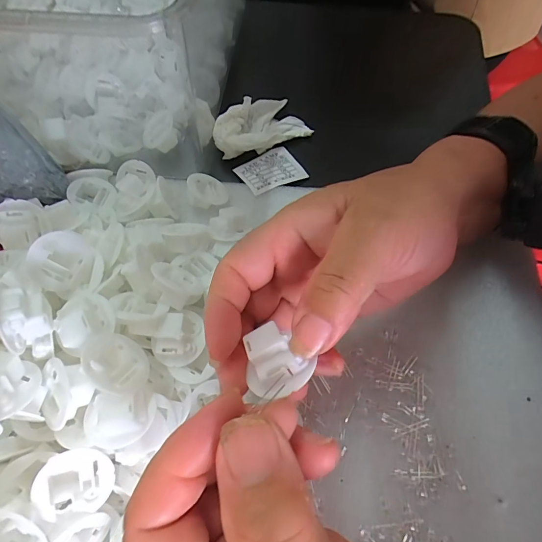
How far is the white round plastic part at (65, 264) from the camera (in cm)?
19.9
